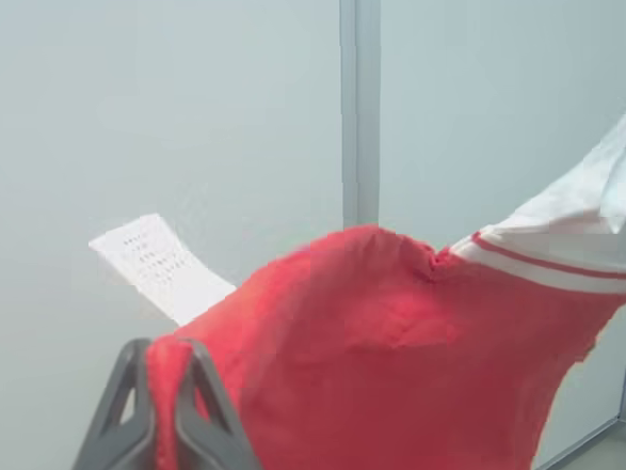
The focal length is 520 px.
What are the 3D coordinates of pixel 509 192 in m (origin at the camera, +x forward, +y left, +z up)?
(0.874, -0.276, 0.058)

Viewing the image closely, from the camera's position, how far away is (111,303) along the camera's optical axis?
457 millimetres

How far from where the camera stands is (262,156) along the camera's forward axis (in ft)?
1.850

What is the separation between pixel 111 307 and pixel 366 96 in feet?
1.274

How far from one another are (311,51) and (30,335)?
40.4cm

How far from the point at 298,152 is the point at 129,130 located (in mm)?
207

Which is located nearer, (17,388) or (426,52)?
(17,388)

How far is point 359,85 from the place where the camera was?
0.656 metres

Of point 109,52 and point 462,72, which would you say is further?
point 462,72

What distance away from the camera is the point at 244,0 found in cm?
51.6

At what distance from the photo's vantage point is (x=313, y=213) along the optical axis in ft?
2.069

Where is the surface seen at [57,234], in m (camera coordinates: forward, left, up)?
(0.408, 0.210, 0.002)

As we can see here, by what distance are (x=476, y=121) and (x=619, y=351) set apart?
743 millimetres

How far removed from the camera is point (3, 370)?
38.8 cm

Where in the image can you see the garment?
(398,421)

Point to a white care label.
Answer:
[163, 266]

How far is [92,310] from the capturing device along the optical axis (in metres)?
0.442

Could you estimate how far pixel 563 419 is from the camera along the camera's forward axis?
1.157 m

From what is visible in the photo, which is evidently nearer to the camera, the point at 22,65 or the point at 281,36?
the point at 22,65
